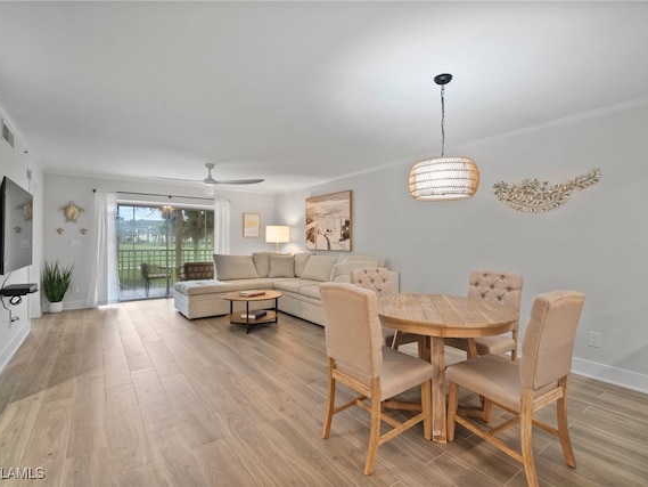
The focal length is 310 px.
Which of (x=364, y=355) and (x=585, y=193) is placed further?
(x=585, y=193)

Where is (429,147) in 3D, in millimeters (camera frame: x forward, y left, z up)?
(3827, -1309, 1179)

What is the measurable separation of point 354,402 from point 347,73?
220cm

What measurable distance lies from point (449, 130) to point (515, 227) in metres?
1.23

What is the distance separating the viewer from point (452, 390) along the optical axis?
1.92m

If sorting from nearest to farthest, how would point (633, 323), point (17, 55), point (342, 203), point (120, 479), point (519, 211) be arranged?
point (120, 479)
point (17, 55)
point (633, 323)
point (519, 211)
point (342, 203)

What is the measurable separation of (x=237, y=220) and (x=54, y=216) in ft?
10.2

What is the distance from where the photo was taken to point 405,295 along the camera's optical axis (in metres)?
2.66

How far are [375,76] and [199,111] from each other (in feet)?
5.24

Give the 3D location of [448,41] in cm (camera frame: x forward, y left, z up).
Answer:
(179, -72, 116)

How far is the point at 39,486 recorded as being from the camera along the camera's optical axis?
1573 mm

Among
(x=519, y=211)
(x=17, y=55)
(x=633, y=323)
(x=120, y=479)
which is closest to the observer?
(x=120, y=479)

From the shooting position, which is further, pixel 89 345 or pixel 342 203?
pixel 342 203

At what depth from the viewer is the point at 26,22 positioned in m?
1.69

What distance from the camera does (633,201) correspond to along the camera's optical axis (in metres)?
2.57

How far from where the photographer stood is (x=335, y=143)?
3701mm

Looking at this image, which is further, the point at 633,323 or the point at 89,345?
the point at 89,345

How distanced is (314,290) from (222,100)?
112 inches

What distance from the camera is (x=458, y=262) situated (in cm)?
375

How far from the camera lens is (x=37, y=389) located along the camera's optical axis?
101 inches

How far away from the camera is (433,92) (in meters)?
2.40

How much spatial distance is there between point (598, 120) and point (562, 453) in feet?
8.91

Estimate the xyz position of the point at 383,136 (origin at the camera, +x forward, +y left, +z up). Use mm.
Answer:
(3438, -657, 1182)
